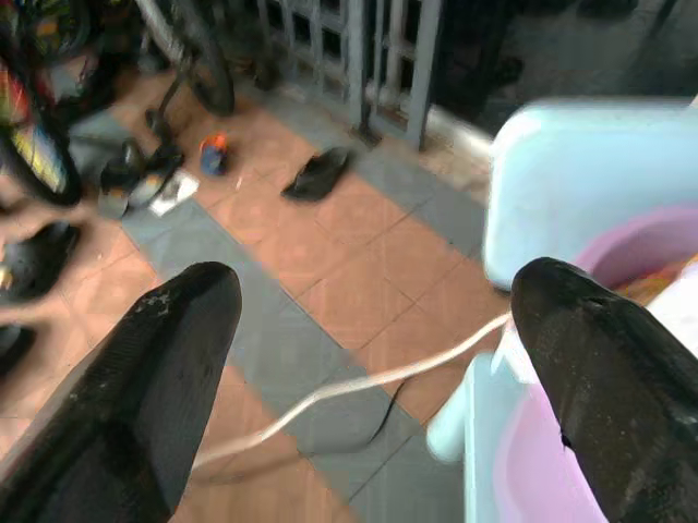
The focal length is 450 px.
Find the depth of the point at [398, 279].
Answer:
96.5 cm
How far does the camera sit from the point at [444, 28]?
Answer:
102.5 cm
Any idea how far the tiled floor at pixel [328, 289] is from the point at [418, 219]?
Answer:
27.9 cm
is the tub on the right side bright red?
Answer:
No, it's pale purple and light blue.
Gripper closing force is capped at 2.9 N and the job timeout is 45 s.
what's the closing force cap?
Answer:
2.9 N
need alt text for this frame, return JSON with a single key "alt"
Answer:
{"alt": "Gripper view of a tiled floor with scattered footwear, bicycles, a metal gate and pastel plastic containers"}
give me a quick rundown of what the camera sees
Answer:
A tiled floor in terracotta and grey, seen between two dark gripper fingers, with a pale hose or cable running across it. Shoes and bicycles are on the left, a metal gate is at the top, and light blue and purple plastic containers are on the right.
